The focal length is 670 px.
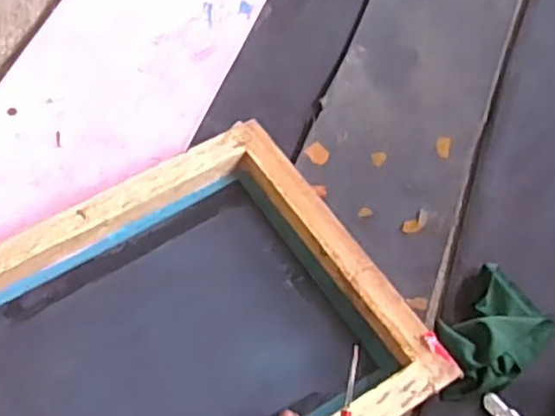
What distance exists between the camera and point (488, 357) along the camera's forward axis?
71.3cm

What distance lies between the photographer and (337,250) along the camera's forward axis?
2.445 ft

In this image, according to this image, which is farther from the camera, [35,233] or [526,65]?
[526,65]

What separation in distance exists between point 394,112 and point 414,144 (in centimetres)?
5.4

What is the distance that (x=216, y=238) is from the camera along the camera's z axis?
0.78m

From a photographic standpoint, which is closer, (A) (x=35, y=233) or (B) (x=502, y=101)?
(A) (x=35, y=233)

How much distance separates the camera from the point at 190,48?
0.92 metres

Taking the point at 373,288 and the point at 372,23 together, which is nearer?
the point at 373,288

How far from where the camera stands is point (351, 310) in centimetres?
73.3

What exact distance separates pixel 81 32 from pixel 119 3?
7.3 cm

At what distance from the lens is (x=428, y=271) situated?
78.1cm

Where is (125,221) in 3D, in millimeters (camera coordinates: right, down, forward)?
(-173, 16, 751)

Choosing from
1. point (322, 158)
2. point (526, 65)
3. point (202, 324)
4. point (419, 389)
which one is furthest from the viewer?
point (526, 65)

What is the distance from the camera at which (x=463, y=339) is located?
0.72 metres

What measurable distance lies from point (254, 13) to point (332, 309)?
0.46m

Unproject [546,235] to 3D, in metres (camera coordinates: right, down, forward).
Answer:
(0.316, 0.034, 0.837)

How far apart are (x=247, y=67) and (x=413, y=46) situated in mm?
233

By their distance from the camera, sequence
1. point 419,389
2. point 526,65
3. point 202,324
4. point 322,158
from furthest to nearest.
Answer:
point 526,65, point 322,158, point 202,324, point 419,389

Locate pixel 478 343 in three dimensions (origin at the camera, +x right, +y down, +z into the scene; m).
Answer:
(0.205, 0.141, 0.715)

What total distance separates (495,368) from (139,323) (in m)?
0.38

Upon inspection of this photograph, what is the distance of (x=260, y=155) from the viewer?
79.2 centimetres

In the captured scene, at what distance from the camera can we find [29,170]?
0.80 meters

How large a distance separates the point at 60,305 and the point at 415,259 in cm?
40.6
